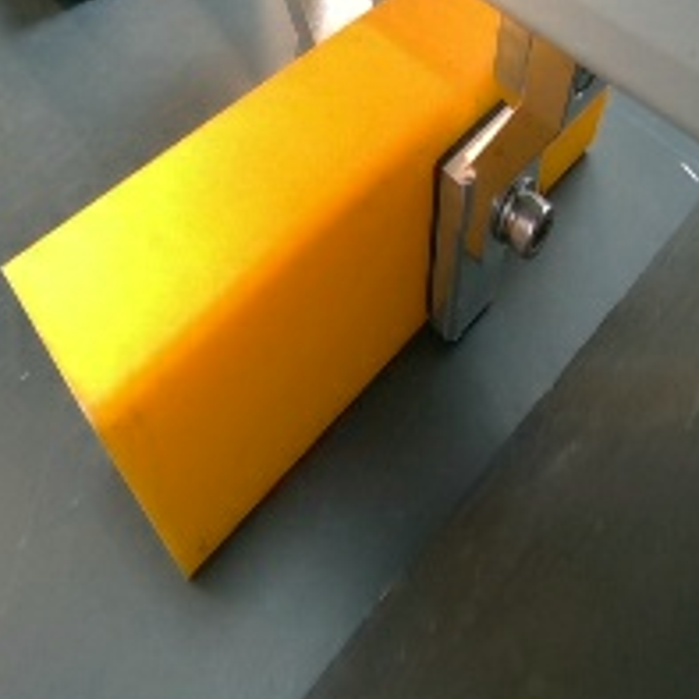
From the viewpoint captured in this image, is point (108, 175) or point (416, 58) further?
point (108, 175)

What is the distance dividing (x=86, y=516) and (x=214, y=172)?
0.210 feet

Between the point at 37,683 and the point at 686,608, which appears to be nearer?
the point at 686,608

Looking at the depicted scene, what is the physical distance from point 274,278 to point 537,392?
71 mm

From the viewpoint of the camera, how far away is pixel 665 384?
0.098 metres

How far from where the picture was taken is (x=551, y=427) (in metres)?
0.113

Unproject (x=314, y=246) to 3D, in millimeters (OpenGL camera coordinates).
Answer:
(-6, 14, -102)

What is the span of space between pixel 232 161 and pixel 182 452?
0.043 m

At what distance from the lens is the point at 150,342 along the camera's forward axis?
0.091 metres

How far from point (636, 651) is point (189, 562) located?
0.274ft

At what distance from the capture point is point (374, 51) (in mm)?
123

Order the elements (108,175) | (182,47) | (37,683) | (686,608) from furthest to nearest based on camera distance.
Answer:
(182,47) > (108,175) > (37,683) > (686,608)

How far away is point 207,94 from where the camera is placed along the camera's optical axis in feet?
0.624

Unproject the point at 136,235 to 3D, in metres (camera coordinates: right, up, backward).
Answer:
(-0.038, 0.015, -0.102)

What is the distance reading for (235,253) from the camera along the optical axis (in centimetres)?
9.9

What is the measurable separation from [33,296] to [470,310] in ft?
0.305

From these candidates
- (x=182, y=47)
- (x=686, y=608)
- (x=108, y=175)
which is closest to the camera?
(x=686, y=608)

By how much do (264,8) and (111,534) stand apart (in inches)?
6.22

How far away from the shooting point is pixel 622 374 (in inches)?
4.34

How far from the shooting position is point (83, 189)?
171 millimetres

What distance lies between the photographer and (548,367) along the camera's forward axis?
13.6 cm

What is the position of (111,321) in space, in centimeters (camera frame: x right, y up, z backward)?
(-3.9, 0.4, -9.4)

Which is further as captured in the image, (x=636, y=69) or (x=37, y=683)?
(x=37, y=683)
